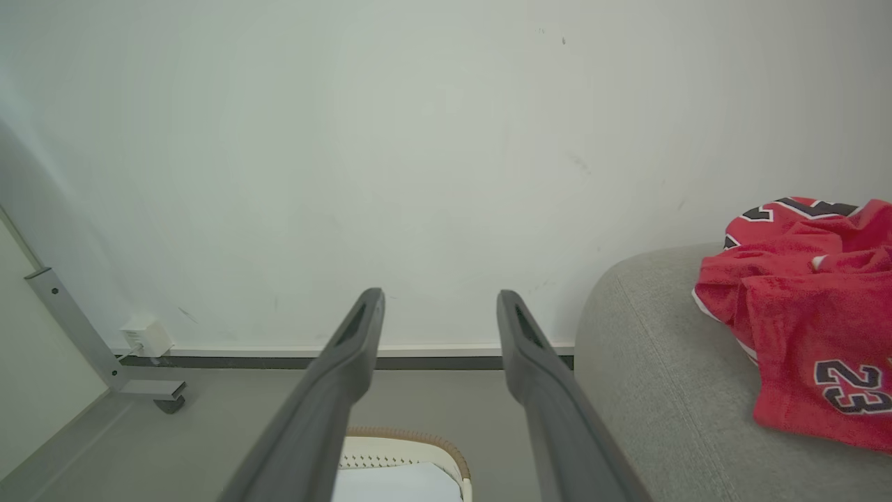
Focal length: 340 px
The photo places the grey seat at a depth of 0.287 metres.
The photo places the small white box at a depth of 0.826 metres.
Measured across, the small white box comes to 0.097 metres.
